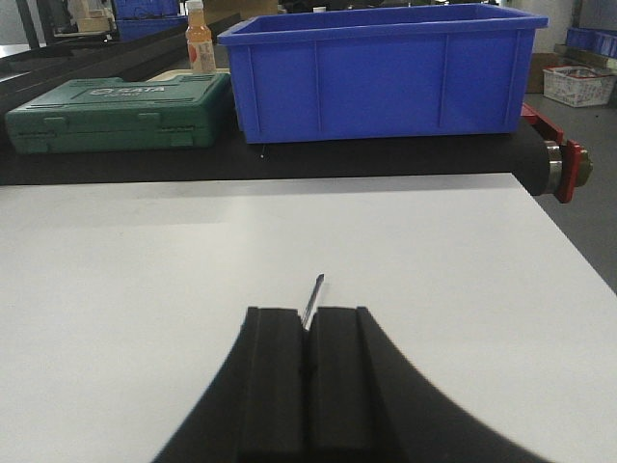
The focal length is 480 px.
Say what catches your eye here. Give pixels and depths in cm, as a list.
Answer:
- white bench (117, 261): 55.9 cm

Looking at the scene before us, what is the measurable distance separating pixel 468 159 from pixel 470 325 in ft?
1.242

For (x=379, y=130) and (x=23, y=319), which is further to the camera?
(x=379, y=130)

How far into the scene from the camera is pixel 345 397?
85 millimetres

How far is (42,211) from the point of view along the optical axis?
2.298 ft

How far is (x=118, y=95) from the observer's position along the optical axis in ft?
2.789

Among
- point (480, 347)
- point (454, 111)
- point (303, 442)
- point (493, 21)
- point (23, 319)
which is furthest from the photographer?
point (454, 111)

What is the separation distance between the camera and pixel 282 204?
2.202ft

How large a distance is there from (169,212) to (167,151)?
171 millimetres

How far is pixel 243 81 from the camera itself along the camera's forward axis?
2.448 feet

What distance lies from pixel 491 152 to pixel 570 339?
1.306ft

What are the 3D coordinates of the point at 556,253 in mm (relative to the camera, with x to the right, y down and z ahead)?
(268, 41, 517)

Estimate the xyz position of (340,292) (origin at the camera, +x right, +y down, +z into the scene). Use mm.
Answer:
(33, 78, 479)

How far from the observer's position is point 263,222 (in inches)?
24.80

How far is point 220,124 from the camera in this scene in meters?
0.839

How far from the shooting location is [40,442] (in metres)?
0.340

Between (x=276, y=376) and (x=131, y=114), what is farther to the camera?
(x=131, y=114)

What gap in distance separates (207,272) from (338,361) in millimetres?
451
